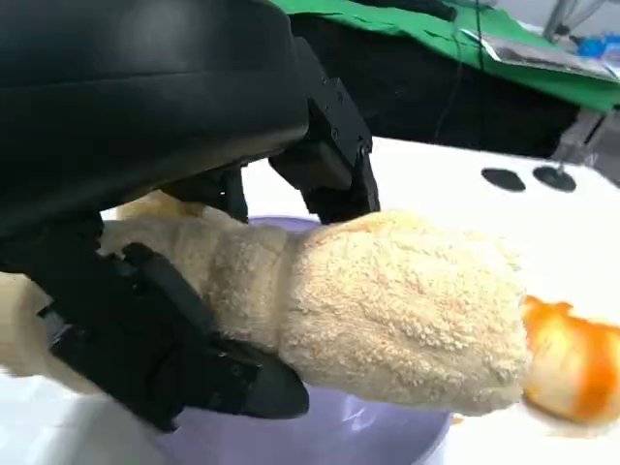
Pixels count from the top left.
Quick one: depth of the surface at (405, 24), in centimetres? 73.2 centimetres
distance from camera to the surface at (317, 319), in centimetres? 9.8 centimetres
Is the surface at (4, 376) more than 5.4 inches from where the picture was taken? Yes
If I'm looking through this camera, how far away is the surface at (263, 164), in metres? 0.418 metres
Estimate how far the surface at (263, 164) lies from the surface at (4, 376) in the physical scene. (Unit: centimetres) 28.8 centimetres
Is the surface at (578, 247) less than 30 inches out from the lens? Yes
